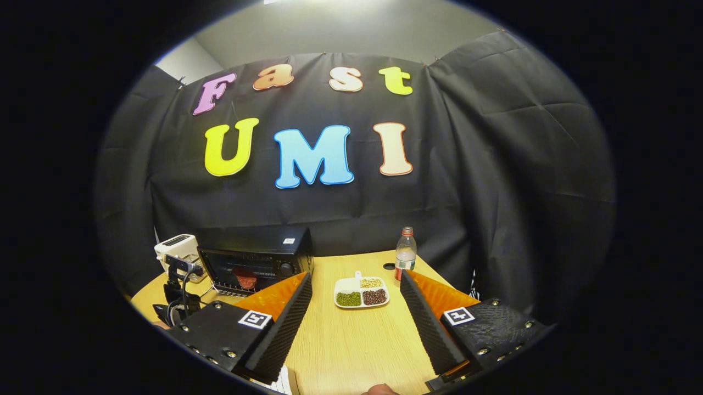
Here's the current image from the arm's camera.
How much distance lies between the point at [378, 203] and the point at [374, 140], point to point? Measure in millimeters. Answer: Roughly 315 mm in a straight line.
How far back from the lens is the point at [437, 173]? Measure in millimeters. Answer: About 753 mm.
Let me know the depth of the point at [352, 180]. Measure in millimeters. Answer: Roughly 719 mm.
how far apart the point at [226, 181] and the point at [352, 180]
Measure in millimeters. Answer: I get 565 mm.
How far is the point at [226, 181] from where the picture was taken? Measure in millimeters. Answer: The depth is 638 mm.
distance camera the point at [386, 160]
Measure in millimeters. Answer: 736 mm, roughly.
